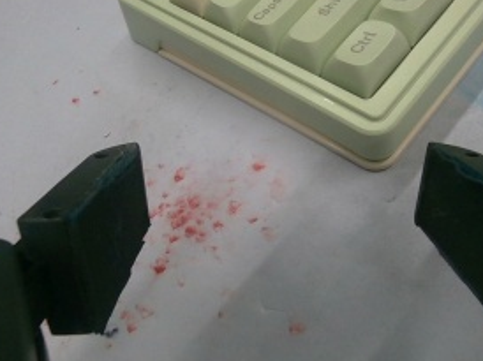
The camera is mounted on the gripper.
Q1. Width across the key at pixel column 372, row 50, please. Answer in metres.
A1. approximately 0.02 metres

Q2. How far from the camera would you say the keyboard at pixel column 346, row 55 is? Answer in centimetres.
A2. approximately 11 centimetres

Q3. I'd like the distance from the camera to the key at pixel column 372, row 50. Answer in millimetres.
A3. approximately 111 millimetres

